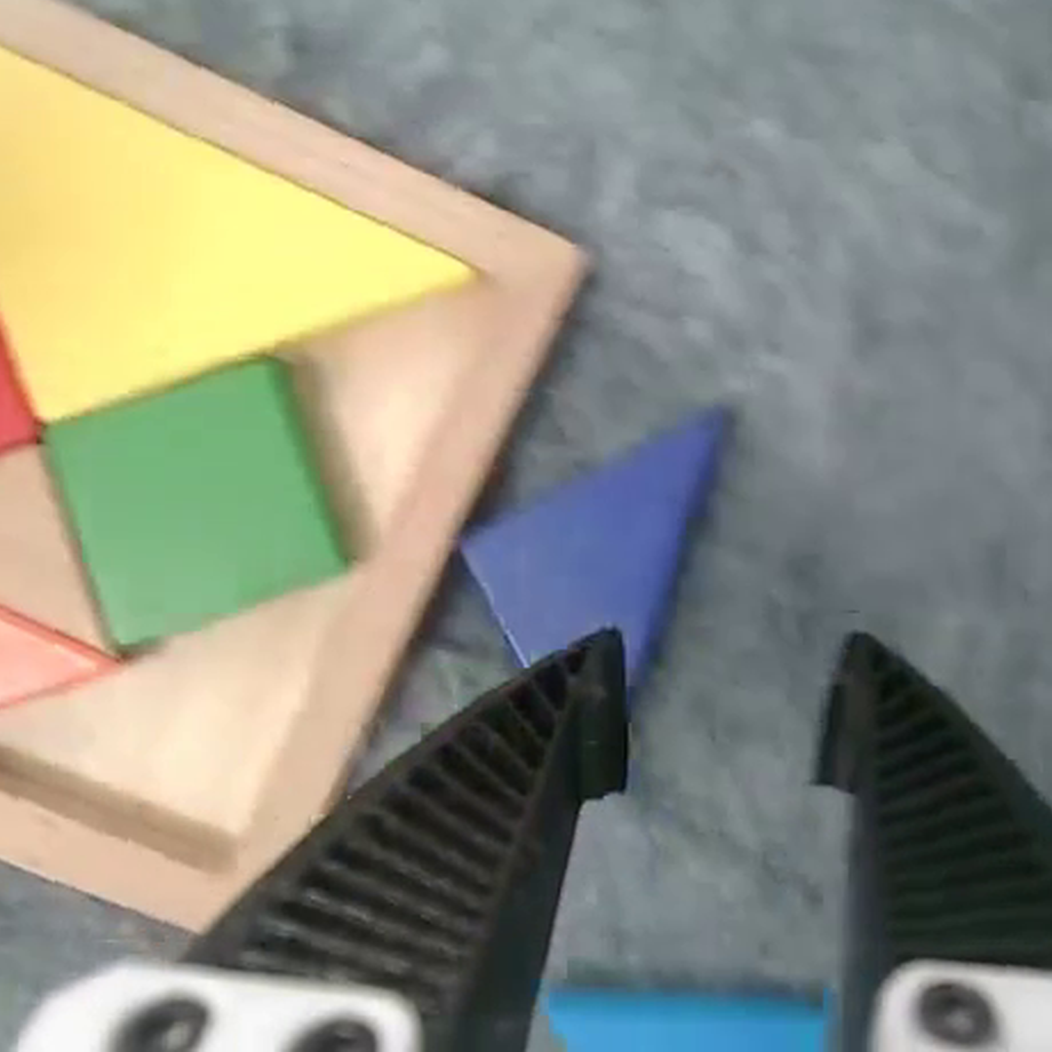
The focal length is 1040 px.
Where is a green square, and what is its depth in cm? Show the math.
Location: (186, 481)
Opposite edges: (80, 541), (315, 464)
Apparent size = sqrt((315 - 80)^2 + (541 - 464)^2) = 247 px
Real size: about 3.7 cm
Distance from the camera = focal length * real size / apparent size = 1040 * 3.7 / 247 = 15.6 cm
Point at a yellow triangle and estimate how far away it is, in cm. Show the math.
Location: (145, 257)
Opposite edges: (88, 408), (211, 145)
Apparent size = sqrt((211 - 88)^2 + (408 - 145)^2) = 290 px
Real size: about 4.5 cm
Distance from the camera = focal length * real size / apparent size = 1040 * 4.5 / 290 = 16.1 cm
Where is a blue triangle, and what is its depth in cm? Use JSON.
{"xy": [588, 559], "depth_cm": 16.9}
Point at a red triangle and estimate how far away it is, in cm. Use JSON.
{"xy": [3, 657], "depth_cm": 15.9}
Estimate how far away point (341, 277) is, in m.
0.16
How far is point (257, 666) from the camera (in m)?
0.17
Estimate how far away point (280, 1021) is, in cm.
7.3
